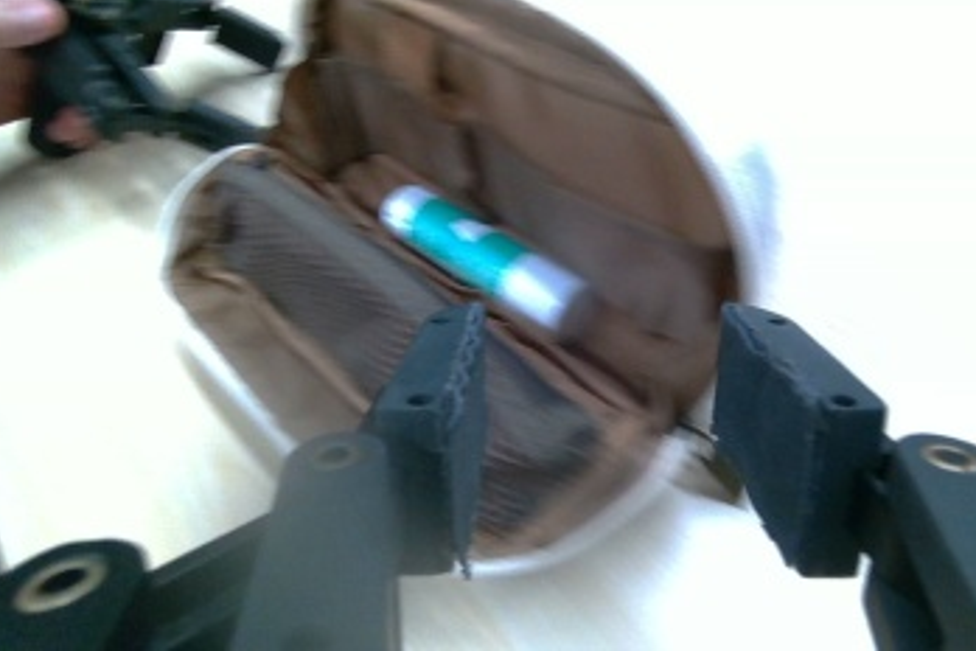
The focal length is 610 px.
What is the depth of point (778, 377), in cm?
8.2
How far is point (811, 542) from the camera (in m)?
0.077
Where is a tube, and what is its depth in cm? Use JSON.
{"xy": [497, 262], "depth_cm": 21.7}
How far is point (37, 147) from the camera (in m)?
0.345
